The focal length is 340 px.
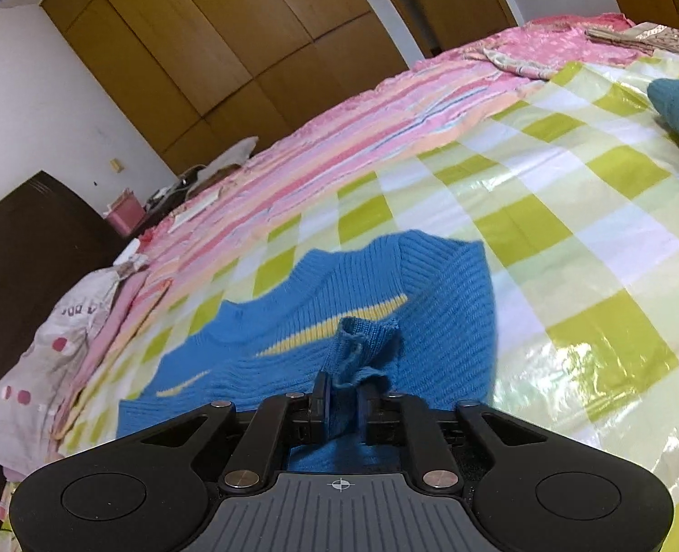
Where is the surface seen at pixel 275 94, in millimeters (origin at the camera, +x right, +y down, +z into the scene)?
(-392, -1110, 1828)

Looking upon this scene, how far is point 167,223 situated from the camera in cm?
113.7

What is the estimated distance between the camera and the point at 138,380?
0.373 m

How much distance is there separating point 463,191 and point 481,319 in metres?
0.145

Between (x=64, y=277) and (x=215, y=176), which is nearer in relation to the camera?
(x=64, y=277)

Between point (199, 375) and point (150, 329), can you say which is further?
point (150, 329)

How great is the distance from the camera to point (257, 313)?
0.295 metres

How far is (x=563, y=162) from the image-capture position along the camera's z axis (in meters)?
0.222

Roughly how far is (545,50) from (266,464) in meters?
0.800

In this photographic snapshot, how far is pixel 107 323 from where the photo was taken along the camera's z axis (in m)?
0.662

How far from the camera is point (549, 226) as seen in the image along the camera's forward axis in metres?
0.192

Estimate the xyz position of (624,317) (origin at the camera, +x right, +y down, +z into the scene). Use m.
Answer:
(0.143, 0.018, 0.124)

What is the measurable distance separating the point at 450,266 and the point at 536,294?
0.053m

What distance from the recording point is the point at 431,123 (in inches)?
17.87

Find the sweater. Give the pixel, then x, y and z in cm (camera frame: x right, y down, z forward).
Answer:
[446, 311], at (5.7, 1.8, 17.5)

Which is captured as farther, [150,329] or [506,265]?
[150,329]

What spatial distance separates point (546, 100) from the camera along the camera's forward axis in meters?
0.309

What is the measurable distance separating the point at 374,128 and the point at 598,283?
514mm

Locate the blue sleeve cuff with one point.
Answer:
(364, 343)
